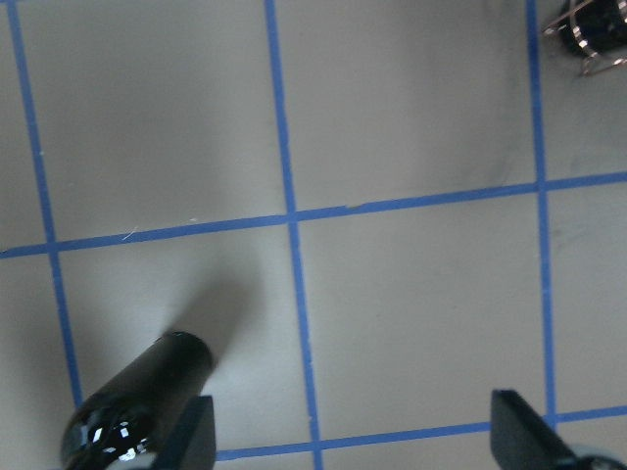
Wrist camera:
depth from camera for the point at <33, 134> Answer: 43.7 cm
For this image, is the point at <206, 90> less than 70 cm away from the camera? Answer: yes
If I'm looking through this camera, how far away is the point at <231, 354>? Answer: 46.0 cm
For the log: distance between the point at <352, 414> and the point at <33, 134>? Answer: 42.1 cm
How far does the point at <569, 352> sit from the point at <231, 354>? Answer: 34.3 cm
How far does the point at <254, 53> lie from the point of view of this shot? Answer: 42.7 cm
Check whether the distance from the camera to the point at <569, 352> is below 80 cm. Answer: yes
